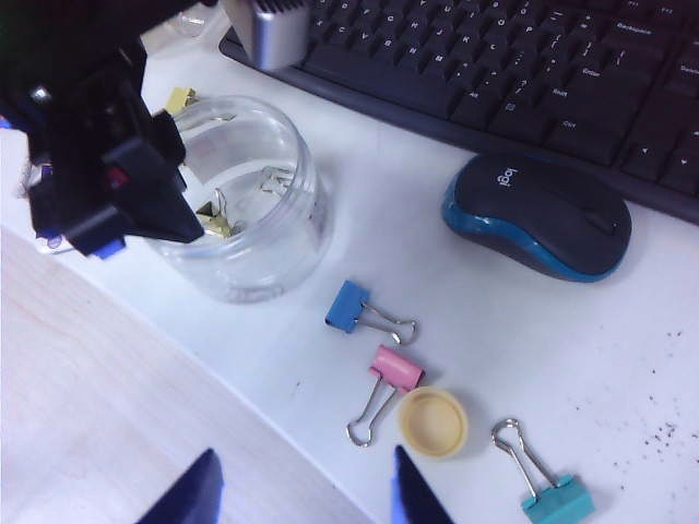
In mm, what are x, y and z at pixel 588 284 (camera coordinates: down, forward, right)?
(13, 263, 122)

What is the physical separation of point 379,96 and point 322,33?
7.2 centimetres

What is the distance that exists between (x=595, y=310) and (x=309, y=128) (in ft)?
0.71

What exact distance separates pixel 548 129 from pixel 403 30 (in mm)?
126

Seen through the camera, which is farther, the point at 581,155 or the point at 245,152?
the point at 245,152

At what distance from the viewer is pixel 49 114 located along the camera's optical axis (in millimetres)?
167

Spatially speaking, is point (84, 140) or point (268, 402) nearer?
point (84, 140)

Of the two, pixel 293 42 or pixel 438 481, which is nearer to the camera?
pixel 293 42

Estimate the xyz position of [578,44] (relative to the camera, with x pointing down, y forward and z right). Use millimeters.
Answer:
(-132, 303, 135)

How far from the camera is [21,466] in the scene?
33.3 cm

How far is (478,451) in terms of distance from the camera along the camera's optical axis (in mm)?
235

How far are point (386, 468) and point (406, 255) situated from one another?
0.378 feet

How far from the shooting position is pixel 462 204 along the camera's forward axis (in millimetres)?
266

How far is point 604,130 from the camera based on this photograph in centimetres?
27.8

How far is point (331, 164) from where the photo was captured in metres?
0.33

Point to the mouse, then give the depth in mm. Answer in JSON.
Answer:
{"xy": [537, 214], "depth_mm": 249}

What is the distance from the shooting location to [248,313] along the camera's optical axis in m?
0.29

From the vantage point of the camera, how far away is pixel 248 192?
0.33 meters
